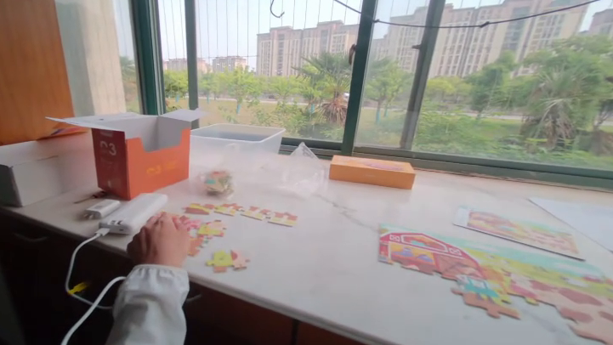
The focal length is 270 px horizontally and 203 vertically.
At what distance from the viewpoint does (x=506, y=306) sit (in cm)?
45.1

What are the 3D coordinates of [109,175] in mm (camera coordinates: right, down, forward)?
(-476, 16, 590)

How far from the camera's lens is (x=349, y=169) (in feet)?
2.73

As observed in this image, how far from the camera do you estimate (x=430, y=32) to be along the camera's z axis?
0.86 metres

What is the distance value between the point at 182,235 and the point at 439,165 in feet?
2.96

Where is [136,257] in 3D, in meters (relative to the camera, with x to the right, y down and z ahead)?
(-0.245, 0.162, 0.381)

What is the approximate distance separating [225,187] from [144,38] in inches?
39.10

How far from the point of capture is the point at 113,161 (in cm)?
55.4

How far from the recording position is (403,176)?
853 millimetres

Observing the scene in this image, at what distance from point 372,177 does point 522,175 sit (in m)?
0.53

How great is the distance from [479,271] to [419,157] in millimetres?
616

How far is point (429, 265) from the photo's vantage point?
511 millimetres

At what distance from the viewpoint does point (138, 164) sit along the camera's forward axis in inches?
22.68

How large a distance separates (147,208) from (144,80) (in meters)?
0.94

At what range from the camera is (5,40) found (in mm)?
500

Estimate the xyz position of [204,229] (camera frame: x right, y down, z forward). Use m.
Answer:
(-0.198, 0.145, 0.526)

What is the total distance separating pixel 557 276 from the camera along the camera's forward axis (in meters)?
0.54

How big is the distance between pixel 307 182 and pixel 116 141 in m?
0.51
